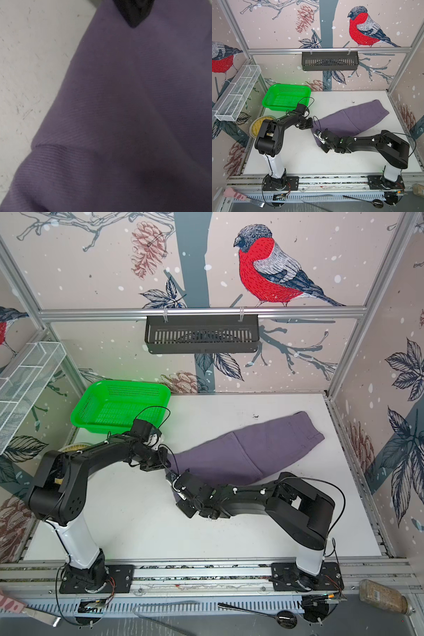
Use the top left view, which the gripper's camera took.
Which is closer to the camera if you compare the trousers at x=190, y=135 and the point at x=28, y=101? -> The point at x=28, y=101 is closest.
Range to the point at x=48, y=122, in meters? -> That's 0.113 meters.
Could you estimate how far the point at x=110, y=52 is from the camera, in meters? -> The point at x=110, y=52 sits about 0.135 meters away.
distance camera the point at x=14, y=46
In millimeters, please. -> Depth: 136 millimeters.
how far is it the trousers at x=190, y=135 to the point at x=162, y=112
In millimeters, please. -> Somewhere around 22 millimeters.
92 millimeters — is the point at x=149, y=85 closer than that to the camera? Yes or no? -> no
